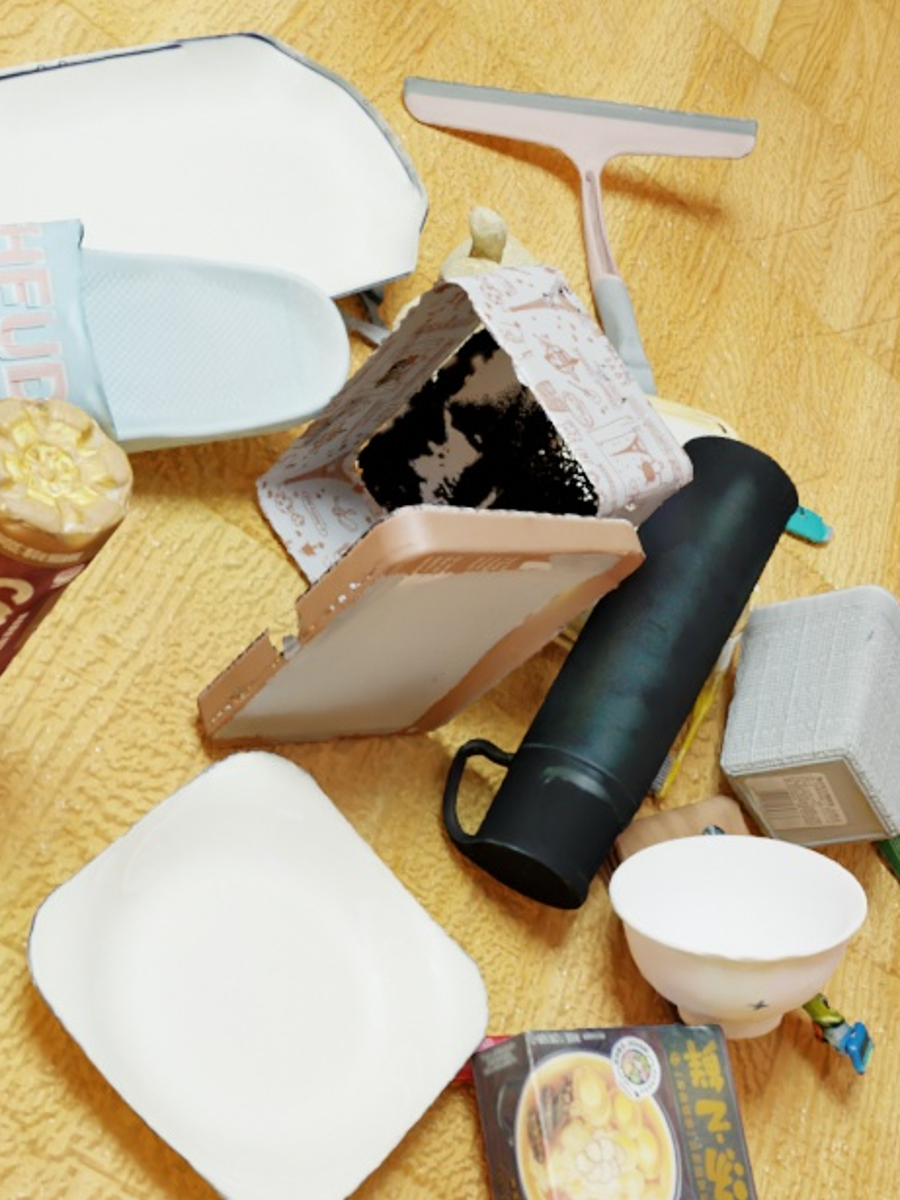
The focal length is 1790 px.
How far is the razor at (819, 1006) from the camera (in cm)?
89.9
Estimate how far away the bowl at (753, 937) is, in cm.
83.5
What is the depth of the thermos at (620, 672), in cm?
86.9
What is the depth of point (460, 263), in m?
0.95
